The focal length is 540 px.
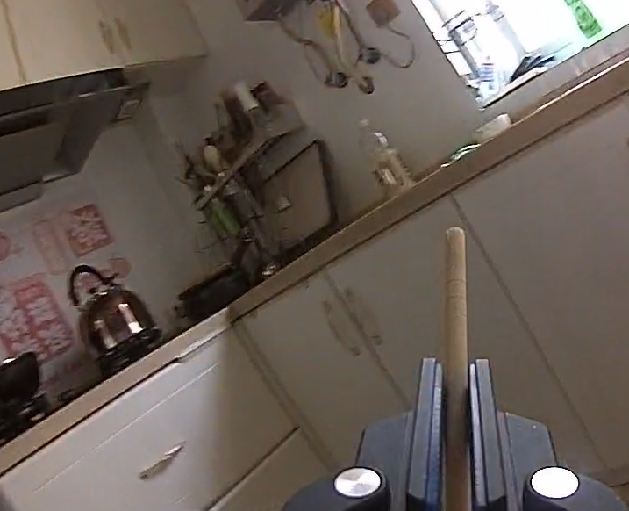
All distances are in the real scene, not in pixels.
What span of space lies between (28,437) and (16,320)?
2.287 ft

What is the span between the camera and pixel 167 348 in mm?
1316

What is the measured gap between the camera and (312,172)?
176.0cm

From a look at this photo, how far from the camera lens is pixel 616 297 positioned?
822mm

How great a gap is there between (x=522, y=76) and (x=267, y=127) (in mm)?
839

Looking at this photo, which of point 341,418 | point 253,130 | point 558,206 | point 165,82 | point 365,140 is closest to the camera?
point 558,206

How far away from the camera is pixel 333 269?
1.198 m

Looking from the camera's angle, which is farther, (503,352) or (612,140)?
(503,352)

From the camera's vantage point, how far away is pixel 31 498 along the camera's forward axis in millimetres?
956

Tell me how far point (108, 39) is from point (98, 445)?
1.305 m

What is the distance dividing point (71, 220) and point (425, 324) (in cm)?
137.4

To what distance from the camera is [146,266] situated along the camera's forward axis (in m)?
1.979

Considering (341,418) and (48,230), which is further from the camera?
(48,230)

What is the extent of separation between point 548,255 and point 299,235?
0.986m

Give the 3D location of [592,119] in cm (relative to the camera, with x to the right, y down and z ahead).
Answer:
(43.0, -21.8, 75.1)

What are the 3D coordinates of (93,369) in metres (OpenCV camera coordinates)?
(-0.759, 0.368, 1.679)

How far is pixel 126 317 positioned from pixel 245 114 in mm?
766

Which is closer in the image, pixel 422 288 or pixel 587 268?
pixel 587 268

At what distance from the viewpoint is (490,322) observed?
100.1 centimetres

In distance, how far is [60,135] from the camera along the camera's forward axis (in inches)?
62.75

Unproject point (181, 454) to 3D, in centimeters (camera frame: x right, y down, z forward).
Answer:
(-34.4, 47.0, 122.5)

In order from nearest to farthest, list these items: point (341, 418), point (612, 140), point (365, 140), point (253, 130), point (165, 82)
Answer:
point (612, 140)
point (341, 418)
point (365, 140)
point (253, 130)
point (165, 82)

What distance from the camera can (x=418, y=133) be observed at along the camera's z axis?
153.8 centimetres
